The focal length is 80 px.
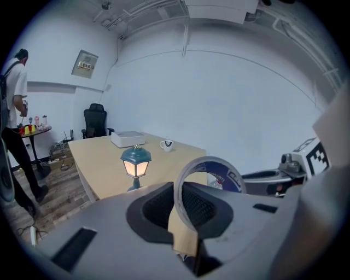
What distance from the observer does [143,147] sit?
0.69m

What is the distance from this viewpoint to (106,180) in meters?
0.26

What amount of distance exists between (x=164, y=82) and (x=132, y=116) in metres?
0.77

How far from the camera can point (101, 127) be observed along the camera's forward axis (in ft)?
4.99

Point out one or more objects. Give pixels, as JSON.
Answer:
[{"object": "person", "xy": [14, 110]}]

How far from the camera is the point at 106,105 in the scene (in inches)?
60.36

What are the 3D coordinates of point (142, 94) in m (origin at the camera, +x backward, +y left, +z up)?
(-1.193, 0.545, 0.743)

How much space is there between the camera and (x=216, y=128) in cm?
94.3

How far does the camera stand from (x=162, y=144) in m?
0.72

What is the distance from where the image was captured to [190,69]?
909mm

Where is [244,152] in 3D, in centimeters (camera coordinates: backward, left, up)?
(-86.1, -87.1, -15.9)

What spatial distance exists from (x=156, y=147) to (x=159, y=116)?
22.54 inches

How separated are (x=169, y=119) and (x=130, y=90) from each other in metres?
0.97

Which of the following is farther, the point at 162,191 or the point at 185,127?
the point at 185,127

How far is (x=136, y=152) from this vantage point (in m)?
0.19

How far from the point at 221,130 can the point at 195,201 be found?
1.02 m

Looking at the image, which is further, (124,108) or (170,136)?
(124,108)

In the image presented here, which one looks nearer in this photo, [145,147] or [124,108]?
[145,147]
